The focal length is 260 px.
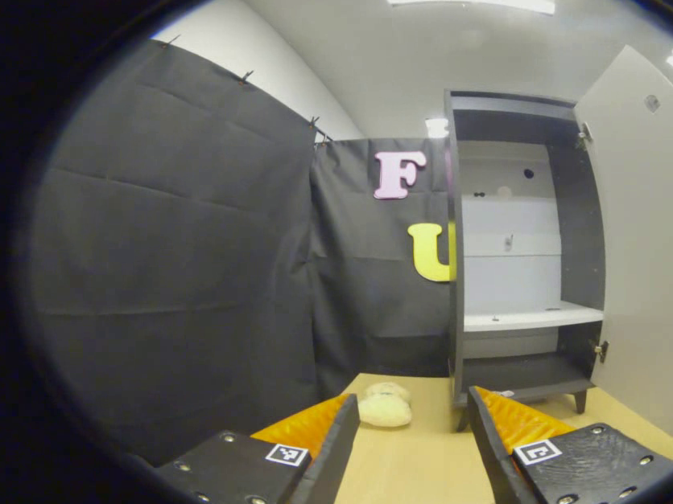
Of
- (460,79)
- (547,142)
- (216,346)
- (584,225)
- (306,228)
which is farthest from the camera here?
(460,79)

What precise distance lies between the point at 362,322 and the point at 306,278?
1.242ft

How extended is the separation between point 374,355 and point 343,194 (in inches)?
38.32

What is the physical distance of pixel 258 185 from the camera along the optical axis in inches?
45.89

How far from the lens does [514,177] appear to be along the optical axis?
2.219ft

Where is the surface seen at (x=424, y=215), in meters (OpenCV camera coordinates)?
(0.450, -0.222, 1.263)

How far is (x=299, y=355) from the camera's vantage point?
1139mm

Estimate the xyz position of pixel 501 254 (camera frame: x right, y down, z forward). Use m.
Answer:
(0.506, 0.007, 0.680)

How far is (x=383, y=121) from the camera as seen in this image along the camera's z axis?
3.291 meters

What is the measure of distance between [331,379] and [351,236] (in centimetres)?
85.1

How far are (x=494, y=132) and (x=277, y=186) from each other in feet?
3.397

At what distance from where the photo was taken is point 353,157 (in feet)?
4.894

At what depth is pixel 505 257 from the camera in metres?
0.675

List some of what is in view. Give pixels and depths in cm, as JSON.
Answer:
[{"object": "pale plush toy", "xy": [385, 409], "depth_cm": 55.9}, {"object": "dark cabinet", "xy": [460, 245], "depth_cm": 48.8}]

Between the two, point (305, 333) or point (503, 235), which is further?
point (305, 333)

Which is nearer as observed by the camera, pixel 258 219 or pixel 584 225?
pixel 584 225

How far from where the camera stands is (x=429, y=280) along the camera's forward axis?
44.38 inches

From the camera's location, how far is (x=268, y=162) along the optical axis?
1.239 meters
